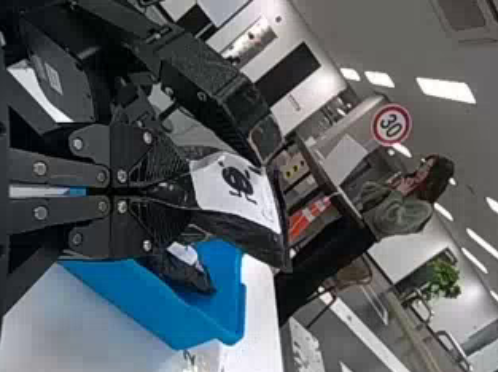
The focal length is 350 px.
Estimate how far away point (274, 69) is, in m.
6.829
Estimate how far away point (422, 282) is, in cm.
725.9
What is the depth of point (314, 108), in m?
7.119
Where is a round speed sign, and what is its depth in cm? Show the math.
Location: (392, 121)
Opposite edges: (372, 133), (409, 115)
Apparent size = √((409 − 372)² + (133 − 115)²) = 41 px
Real size ≈ 42.9 cm
Depth = focal length × real size / apparent size = 350 × 42.9 / 41 = 366.2 cm
